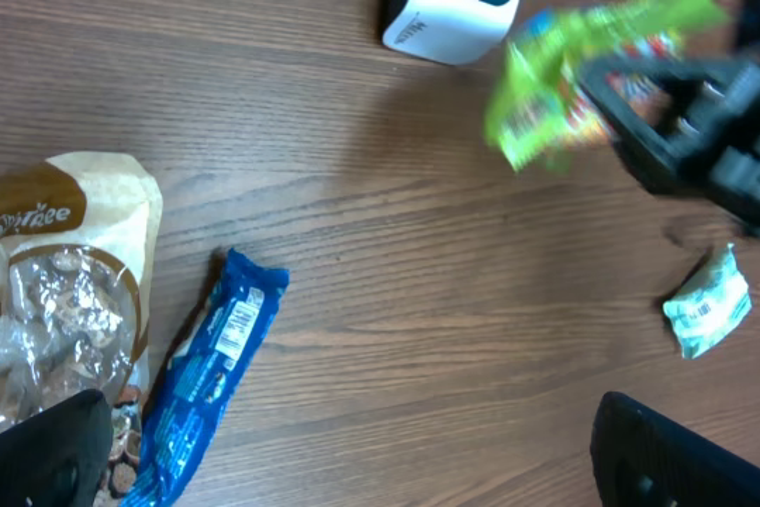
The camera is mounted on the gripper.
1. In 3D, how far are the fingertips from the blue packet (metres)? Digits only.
0.216
